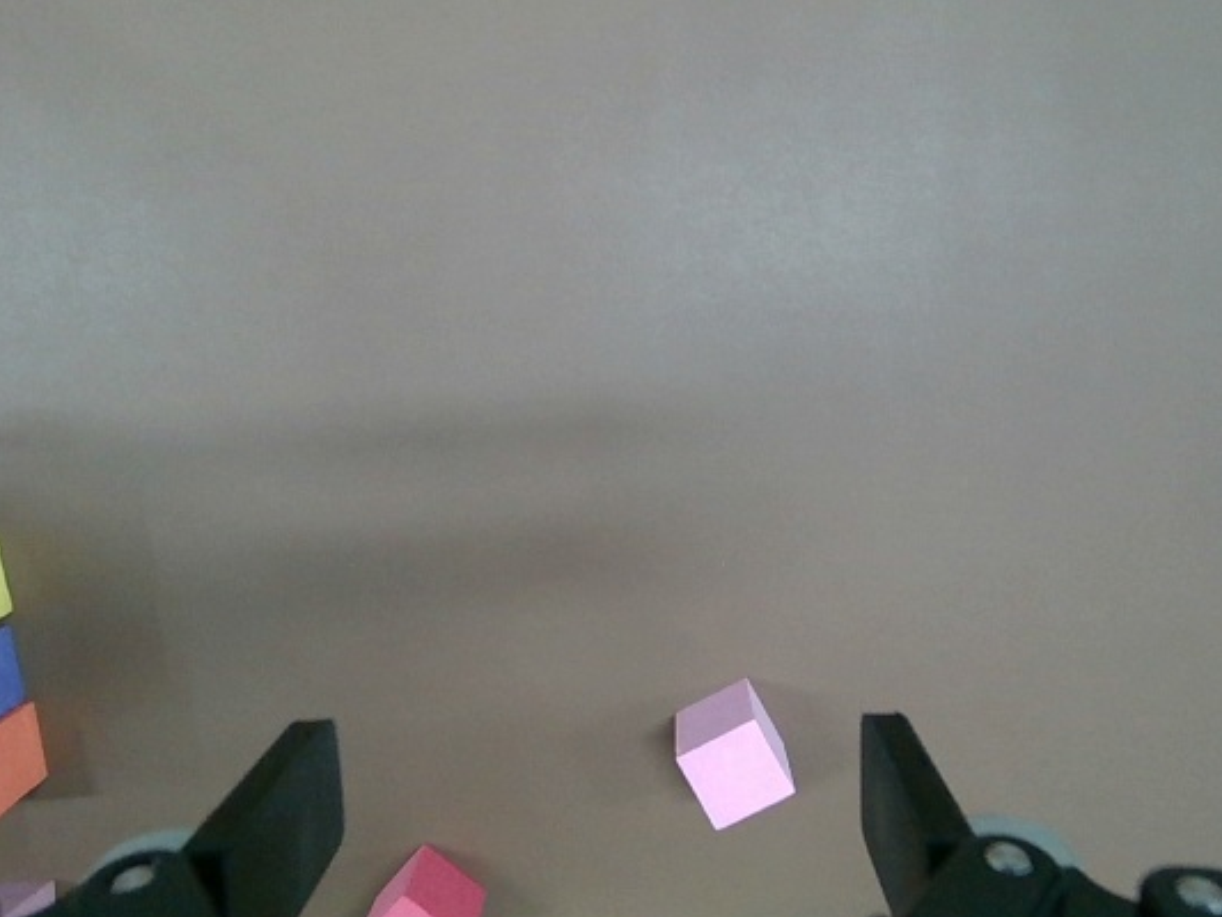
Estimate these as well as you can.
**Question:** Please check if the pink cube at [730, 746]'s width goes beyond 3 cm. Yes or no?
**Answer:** yes

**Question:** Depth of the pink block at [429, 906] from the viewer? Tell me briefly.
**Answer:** I'd estimate 60.8 cm.

